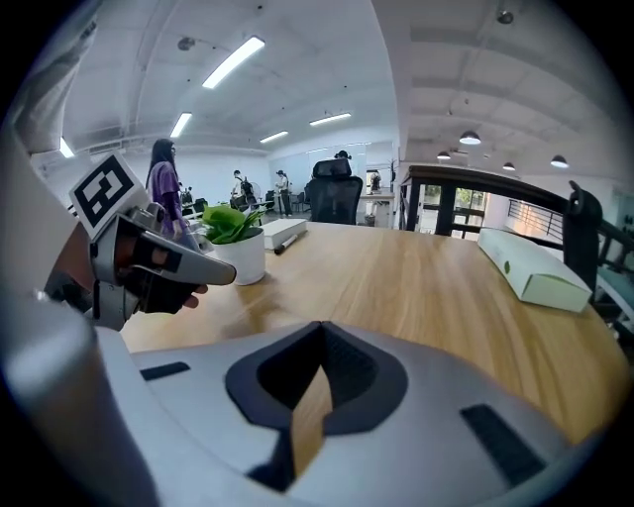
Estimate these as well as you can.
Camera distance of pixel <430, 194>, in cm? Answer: 592.1 cm or so.
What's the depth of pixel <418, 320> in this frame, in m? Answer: About 0.178 m.
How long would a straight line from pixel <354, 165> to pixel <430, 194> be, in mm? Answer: They're about 4234 mm apart.
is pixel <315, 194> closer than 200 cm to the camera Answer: yes
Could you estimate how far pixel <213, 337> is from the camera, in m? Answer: I'd estimate 0.165 m.
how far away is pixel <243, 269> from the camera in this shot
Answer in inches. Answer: Depth: 10.5 in.
